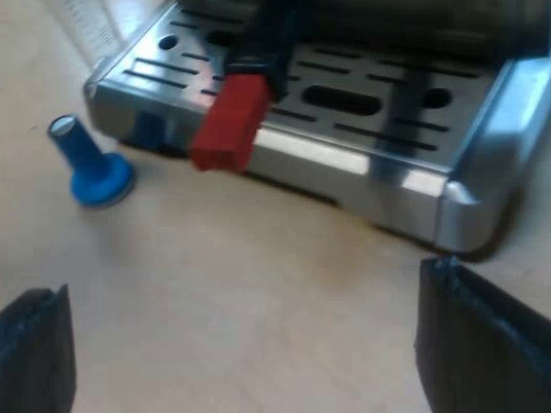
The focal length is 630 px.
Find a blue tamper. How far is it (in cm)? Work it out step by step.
Pixel: (90, 166)
Endpoints: (49, 136), (121, 197)
Span in the image = √((121 - 49)² + (197 - 136)²) = 94 px
Actual span ≈ 7.1 cm
Distance = focal length × actual span / span in the image = 630 × 7.1 / 94 = 47.6 cm
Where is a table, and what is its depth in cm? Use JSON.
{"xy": [232, 270], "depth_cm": 41.5}
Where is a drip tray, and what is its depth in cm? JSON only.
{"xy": [469, 197], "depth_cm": 34.0}
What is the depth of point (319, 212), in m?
0.43
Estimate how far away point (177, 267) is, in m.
0.43
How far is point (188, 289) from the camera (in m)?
0.42
